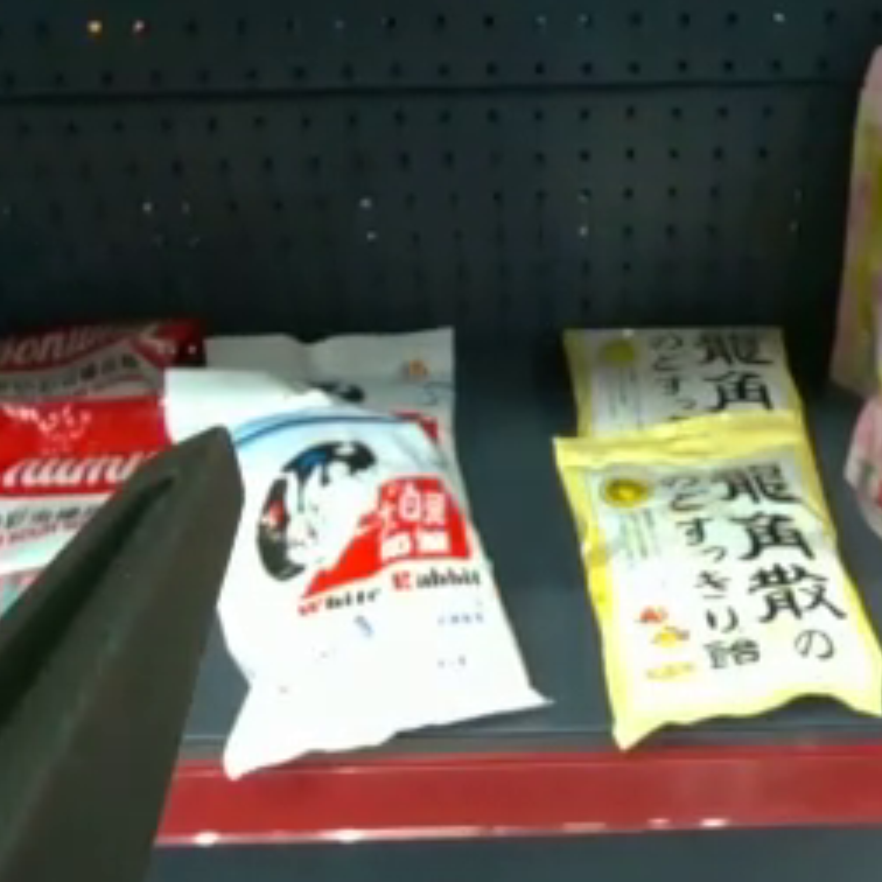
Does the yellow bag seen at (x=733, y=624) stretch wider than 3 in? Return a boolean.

True

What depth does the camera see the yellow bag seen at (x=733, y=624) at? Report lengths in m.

0.523 m.

